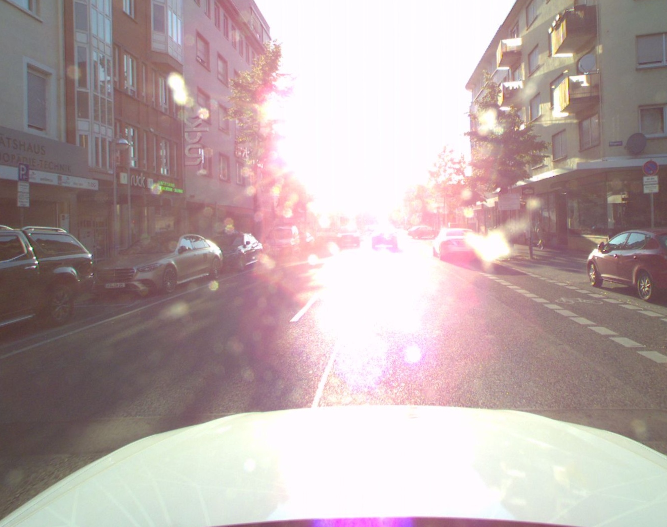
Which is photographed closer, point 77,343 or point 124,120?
point 77,343

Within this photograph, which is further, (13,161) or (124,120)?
(124,120)

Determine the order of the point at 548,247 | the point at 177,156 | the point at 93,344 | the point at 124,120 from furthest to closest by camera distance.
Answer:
the point at 548,247, the point at 177,156, the point at 124,120, the point at 93,344

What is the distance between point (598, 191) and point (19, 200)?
2226 centimetres

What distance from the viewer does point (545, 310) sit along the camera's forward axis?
8.39 m

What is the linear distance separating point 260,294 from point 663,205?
2247 cm

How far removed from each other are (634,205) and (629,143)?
6206 millimetres

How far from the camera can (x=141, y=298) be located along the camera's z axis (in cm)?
1231

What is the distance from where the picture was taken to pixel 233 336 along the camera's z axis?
7.27 meters

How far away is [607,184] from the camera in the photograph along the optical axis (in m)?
20.4

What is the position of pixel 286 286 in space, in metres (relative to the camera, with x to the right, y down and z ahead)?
(-1.13, 0.53, 12.61)

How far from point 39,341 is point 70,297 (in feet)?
5.79

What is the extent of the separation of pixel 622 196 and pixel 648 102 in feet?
20.4

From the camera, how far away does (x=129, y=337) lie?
7631mm

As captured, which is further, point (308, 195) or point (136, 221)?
point (308, 195)

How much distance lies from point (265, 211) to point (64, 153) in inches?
960

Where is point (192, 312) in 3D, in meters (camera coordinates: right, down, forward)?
(-2.61, 0.88, 9.63)

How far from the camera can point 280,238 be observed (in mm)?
28695

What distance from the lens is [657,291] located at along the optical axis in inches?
360

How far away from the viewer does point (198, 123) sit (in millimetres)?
24385

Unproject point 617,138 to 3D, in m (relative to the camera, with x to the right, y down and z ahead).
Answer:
(12.51, -5.43, 20.26)

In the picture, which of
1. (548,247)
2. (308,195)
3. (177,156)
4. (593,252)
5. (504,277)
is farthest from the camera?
(308,195)

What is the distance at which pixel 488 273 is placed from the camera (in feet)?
49.0
